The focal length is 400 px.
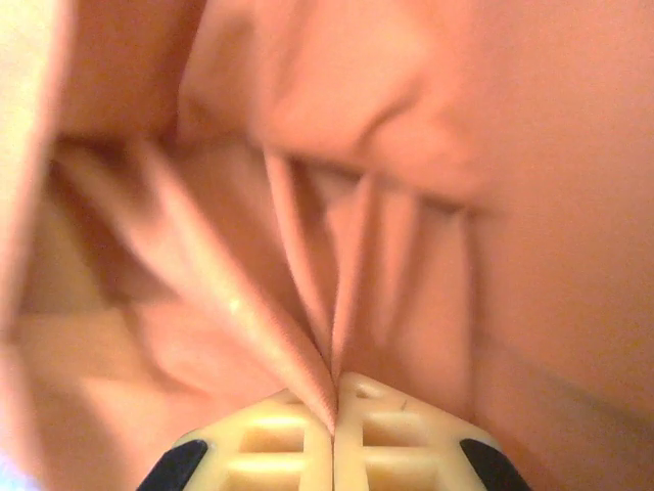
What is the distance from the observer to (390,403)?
0.249ft

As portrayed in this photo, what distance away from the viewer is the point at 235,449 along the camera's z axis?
0.062 meters

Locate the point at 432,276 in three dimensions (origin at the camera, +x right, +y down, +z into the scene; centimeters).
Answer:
(2.9, 0.9, 11.2)

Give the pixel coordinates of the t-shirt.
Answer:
(409,153)

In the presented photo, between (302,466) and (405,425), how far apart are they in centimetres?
2.2

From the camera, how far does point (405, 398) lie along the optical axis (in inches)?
3.05

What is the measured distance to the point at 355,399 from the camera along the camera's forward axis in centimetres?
7.9

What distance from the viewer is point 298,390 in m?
0.076

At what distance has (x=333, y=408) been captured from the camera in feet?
0.241

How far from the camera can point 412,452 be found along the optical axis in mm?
60

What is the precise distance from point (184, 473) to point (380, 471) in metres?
0.028

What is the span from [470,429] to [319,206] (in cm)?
6.7

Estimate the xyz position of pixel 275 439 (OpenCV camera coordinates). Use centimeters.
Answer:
(-1.0, 3.5, 7.2)

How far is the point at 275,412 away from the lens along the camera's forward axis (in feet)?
0.240
